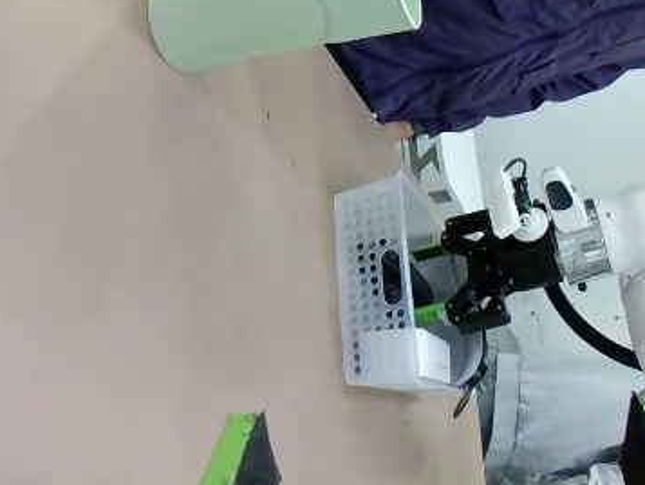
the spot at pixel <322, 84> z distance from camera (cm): 68.4
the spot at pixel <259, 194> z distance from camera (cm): 50.8
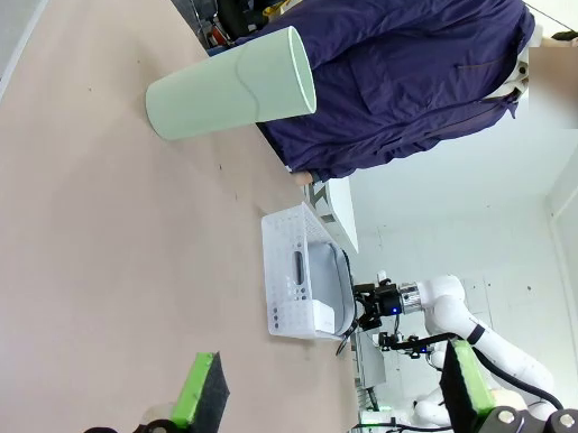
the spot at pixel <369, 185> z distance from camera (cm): 340.4
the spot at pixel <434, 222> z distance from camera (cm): 365.1
